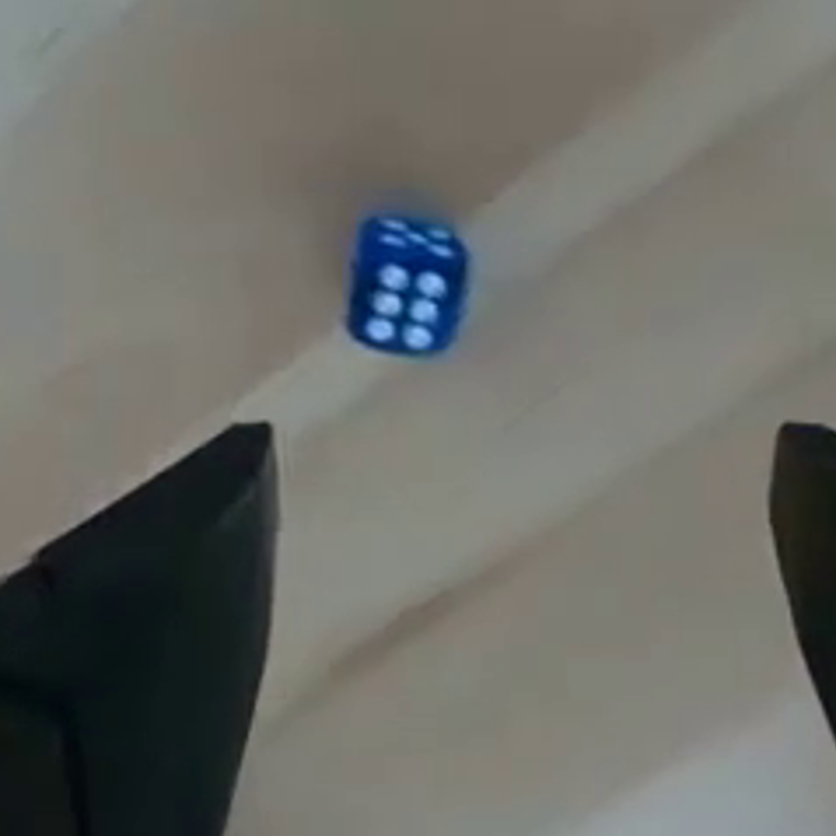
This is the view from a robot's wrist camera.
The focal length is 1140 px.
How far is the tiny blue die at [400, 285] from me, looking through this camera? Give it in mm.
Around 141 millimeters
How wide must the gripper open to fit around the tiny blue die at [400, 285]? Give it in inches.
Around 0.6 inches
